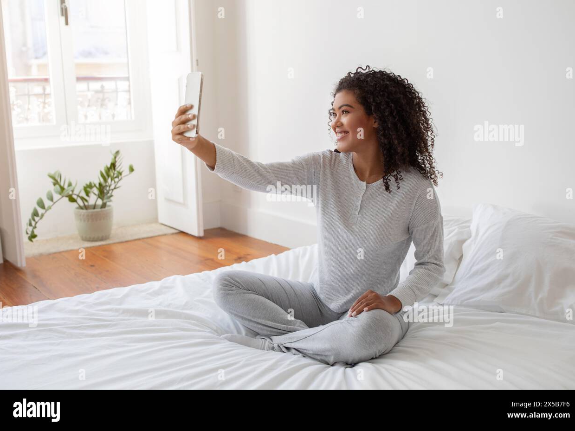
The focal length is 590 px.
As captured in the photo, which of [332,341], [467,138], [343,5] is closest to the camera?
[332,341]

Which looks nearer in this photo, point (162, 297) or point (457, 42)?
point (162, 297)

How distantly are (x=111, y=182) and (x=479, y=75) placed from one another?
2547 millimetres

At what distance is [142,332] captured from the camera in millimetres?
1701

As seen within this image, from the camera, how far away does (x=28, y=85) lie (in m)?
4.06

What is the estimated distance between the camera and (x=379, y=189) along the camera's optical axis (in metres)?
1.78

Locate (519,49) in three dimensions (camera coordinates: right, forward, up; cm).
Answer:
(92, 232, 66)

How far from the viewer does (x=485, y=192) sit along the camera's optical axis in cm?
251

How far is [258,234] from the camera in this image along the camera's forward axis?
3.99m

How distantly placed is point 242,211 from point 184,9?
4.47ft

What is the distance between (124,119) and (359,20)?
7.25 ft

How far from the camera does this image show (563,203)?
2239 mm

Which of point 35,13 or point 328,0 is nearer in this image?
point 328,0

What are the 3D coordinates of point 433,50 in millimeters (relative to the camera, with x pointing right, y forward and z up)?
(659, 2656, 745)

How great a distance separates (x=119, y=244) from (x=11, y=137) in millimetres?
996

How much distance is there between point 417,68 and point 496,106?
1.55ft

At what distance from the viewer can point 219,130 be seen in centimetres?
415

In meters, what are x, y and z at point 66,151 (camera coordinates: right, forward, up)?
(-1.52, 4.06, 0.44)

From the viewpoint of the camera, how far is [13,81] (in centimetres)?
400

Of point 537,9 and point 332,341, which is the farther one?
point 537,9

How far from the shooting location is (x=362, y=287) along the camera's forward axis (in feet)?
5.80

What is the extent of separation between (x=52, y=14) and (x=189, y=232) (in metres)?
1.76

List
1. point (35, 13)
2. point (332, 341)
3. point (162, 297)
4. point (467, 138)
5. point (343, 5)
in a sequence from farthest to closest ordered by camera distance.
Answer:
point (35, 13)
point (343, 5)
point (467, 138)
point (162, 297)
point (332, 341)
